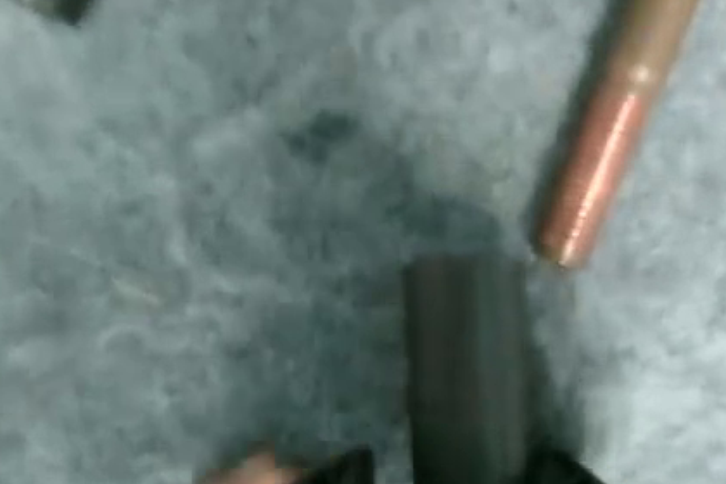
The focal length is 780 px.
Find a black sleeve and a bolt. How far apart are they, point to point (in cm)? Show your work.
Black sleeve: pixel (464, 372), depth ≈ 11.4 cm
Bolt: pixel (619, 106), depth ≈ 11.7 cm
Offset across the image ≈ 4.6 cm
Depth offset = 11.7 − 11.4 = 0.3 cm
Straight-line distance = √(offset across the image² + depth offset²) = √(4.6² + 0.3²) = 4.6 cm
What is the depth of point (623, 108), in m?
0.117
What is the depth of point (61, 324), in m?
0.125
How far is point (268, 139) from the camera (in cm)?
12.4
